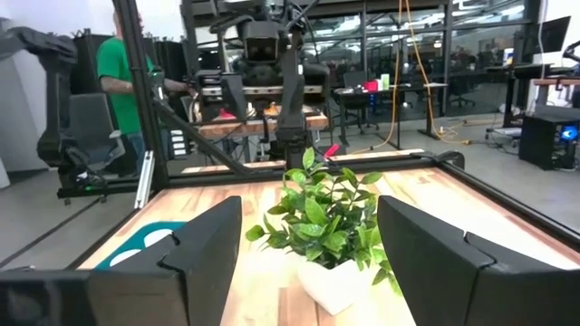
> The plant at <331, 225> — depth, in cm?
30.3 centimeters
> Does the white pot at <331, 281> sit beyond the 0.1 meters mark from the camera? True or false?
true
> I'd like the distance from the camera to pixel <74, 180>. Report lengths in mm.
779 millimeters
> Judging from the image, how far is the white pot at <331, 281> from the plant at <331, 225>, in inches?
2.6 inches
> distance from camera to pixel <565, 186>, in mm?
2531 millimeters
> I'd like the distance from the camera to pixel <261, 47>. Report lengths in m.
0.401 meters
